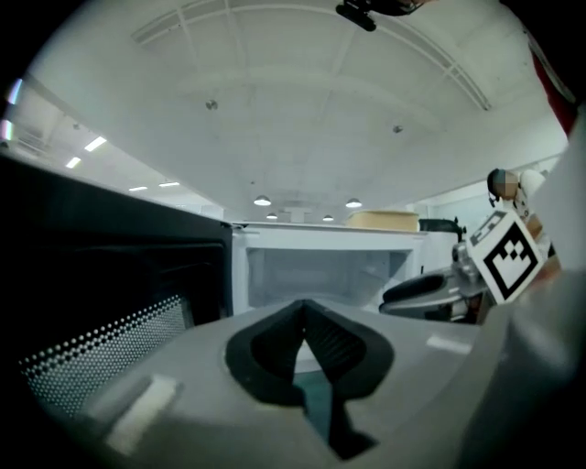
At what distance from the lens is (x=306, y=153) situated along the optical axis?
3322 millimetres

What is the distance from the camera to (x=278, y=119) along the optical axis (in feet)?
7.863

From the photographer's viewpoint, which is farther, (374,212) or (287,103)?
(287,103)

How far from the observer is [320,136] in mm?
2828

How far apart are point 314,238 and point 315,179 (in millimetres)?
4504

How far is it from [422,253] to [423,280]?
0.105 metres

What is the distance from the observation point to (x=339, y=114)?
2.244 metres

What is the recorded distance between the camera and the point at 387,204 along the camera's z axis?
4.604 m

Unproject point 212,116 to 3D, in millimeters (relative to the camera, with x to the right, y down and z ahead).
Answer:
(-1731, -2370, 2082)

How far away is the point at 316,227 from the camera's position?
0.638ft

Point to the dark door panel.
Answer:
(110, 302)

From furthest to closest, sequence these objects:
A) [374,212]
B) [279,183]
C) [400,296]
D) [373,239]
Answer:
1. [279,183]
2. [374,212]
3. [373,239]
4. [400,296]

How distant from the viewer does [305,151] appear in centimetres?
326.2

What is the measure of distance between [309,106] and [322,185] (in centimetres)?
270.8

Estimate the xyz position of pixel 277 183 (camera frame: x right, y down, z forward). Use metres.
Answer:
(-0.663, -1.657, 4.546)

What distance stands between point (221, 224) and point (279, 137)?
3489 millimetres

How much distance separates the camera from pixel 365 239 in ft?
0.678

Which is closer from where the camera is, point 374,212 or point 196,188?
point 374,212
